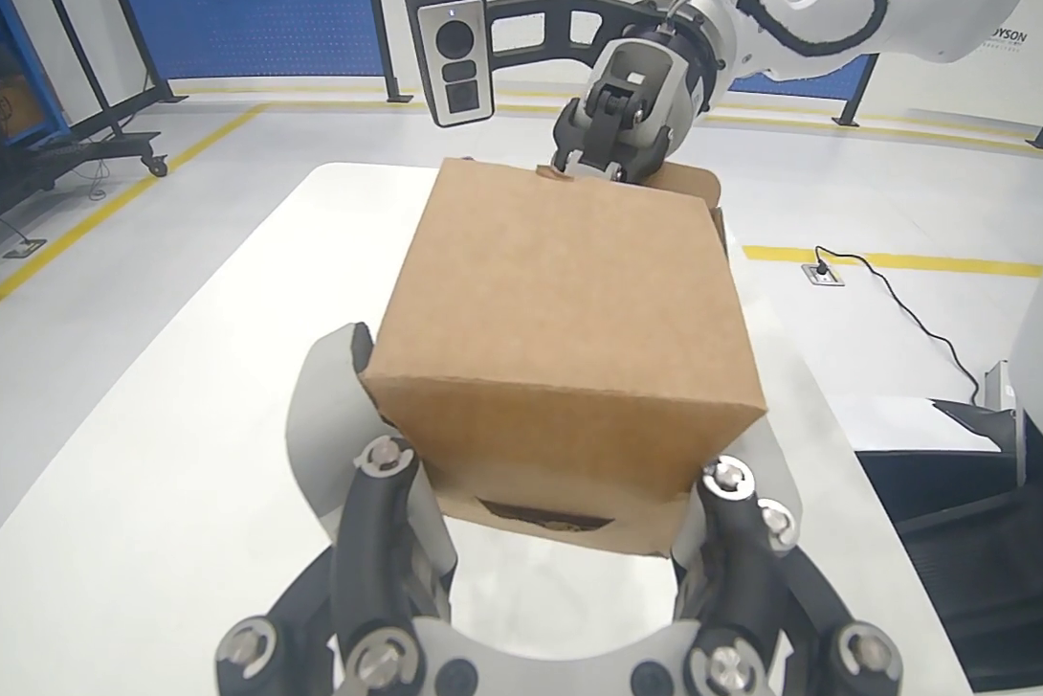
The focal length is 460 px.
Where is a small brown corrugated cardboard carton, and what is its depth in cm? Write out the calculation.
Pixel: (565, 361)
Endpoints: (373, 351), (754, 363)
Size in the image = √((754 − 373)² + (363 − 351)²) = 381 px
Actual size ≈ 7.3 cm
Distance = focal length × actual size / size in the image = 460 × 7.3 / 381 = 8.8 cm
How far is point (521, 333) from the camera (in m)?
0.089
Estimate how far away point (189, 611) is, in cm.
24.3
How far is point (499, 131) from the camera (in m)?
2.470
